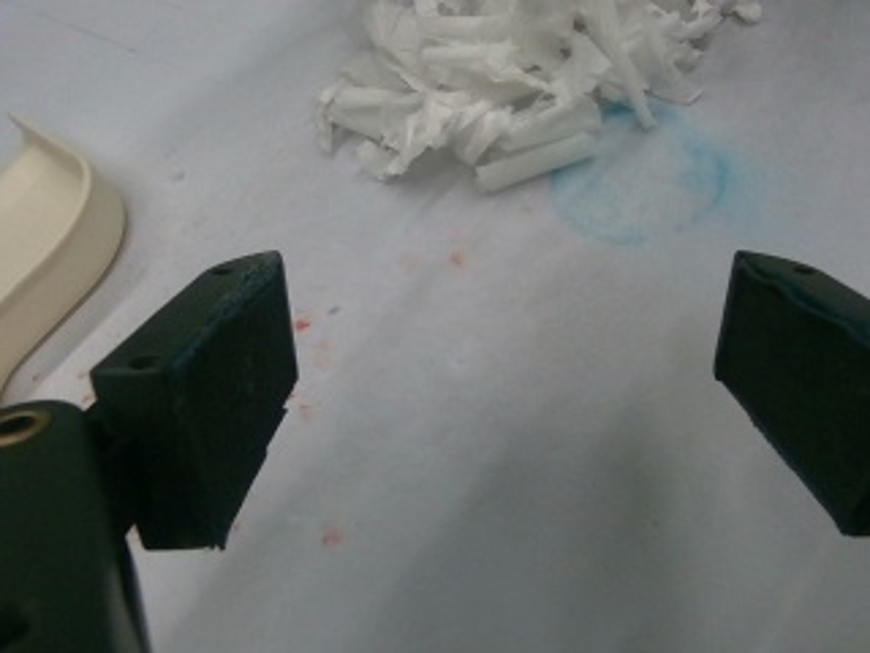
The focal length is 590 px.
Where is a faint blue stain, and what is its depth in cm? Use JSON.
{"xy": [656, 183], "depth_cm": 15.3}
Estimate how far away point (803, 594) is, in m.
0.103
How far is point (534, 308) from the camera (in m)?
0.145
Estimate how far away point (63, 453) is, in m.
0.066
